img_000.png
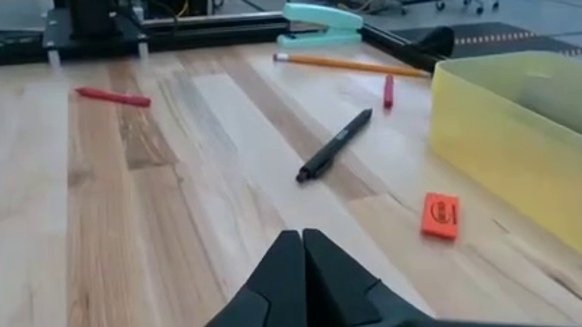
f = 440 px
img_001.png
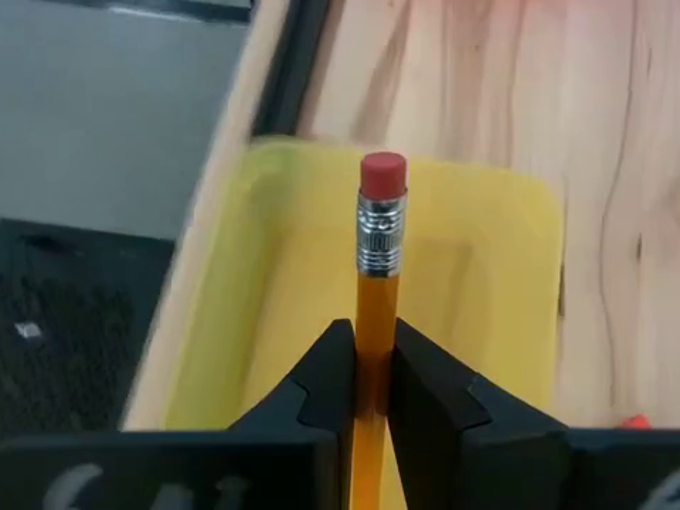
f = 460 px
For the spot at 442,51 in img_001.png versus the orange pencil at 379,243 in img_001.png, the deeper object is the spot at 442,51 in img_001.png.
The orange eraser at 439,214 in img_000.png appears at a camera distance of 29 cm.
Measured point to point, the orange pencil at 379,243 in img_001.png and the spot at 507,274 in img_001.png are 16 cm apart.
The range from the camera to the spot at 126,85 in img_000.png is 46 cm.
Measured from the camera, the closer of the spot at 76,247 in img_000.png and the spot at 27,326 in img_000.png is the spot at 27,326 in img_000.png.
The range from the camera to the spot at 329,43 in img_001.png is 27 cm.
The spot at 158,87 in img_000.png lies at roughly 47 cm from the camera.
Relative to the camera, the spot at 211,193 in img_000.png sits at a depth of 30 cm.
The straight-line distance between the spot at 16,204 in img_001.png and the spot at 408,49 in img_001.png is 126 cm.
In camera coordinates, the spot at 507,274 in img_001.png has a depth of 22 cm.
